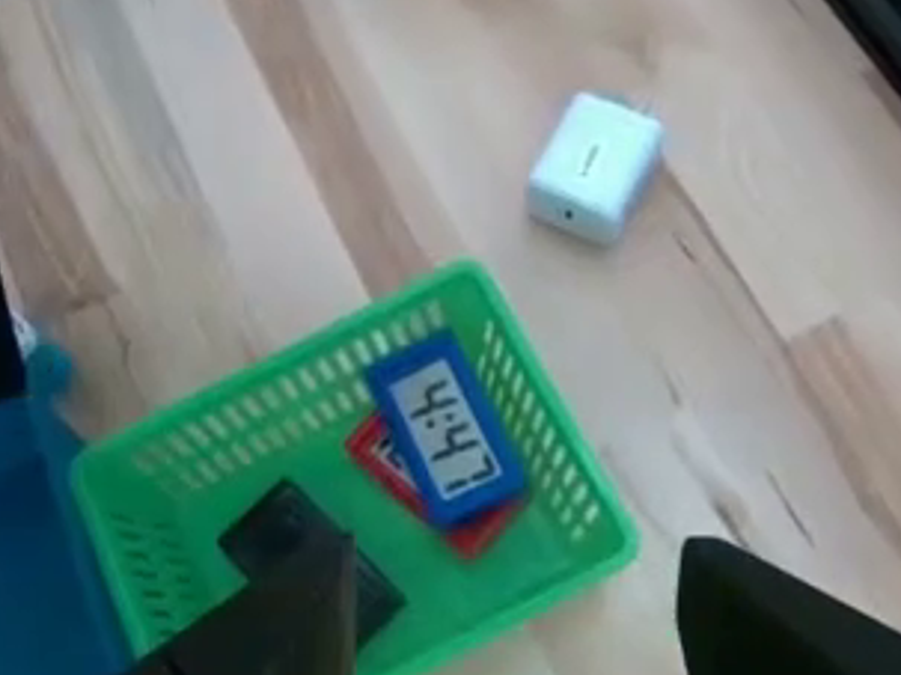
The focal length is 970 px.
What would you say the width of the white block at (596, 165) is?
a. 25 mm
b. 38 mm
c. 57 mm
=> b.
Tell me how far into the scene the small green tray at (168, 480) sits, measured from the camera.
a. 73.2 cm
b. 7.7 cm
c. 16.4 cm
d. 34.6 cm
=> d.
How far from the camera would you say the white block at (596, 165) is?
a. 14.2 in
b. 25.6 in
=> a.
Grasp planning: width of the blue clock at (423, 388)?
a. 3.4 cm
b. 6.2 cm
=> a.
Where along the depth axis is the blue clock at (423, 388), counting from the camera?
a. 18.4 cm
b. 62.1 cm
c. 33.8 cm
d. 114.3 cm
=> c.
